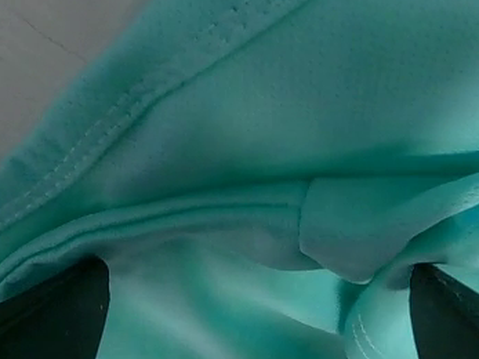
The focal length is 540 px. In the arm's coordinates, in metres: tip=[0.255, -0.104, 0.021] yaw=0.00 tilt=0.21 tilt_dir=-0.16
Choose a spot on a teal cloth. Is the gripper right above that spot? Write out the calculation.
Teal cloth: pixel (465, 76)
Spot straight below the gripper: (253, 261)
Error right in the picture ~ 0.044 m
Error up in the picture ~ 0.060 m
Picture right, in the arm's axes = (cos(yaw), sin(yaw)) = (cos(0.00), sin(0.00)) = (1.000, 0.000)
Picture up, in the arm's axes = (-sin(yaw), cos(yaw)) = (0.000, 1.000)
Move = error right * picture right + error up * picture up = 0.044 * (1.000, 0.000) + 0.060 * (0.000, 1.000) = (0.044, 0.060) m
Goal = tip + move = (0.255, -0.104) + (0.044, 0.060) = (0.299, -0.044) m
Length of the move = sqrt(0.044**2 + 0.060**2) = 0.074 m
Lined up (within 0.02 m)? 0.074 >= 0.02, so no
